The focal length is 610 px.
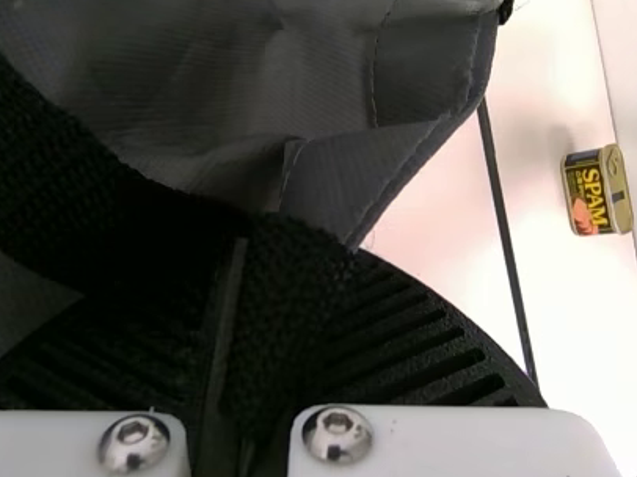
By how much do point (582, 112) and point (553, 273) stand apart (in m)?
0.218

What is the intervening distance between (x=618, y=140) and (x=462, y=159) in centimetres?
35.5

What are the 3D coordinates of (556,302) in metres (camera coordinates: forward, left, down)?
(0.652, -0.251, 0.066)

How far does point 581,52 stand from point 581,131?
4.09 inches

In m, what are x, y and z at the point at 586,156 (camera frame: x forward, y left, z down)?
(0.666, -0.293, -0.091)

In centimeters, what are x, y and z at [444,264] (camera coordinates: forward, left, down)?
(53.1, -10.9, 2.2)

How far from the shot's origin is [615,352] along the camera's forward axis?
0.735 m

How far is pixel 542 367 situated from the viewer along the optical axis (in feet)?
2.043

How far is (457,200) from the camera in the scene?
1.803 feet

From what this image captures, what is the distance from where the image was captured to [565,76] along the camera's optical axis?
0.708 meters

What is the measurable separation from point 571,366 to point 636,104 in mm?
352

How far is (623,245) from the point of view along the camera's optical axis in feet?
2.544

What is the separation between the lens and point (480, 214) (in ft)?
1.876

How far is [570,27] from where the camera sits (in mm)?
729

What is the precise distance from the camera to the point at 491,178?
0.589 meters

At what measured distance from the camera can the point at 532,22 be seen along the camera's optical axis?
2.193 feet
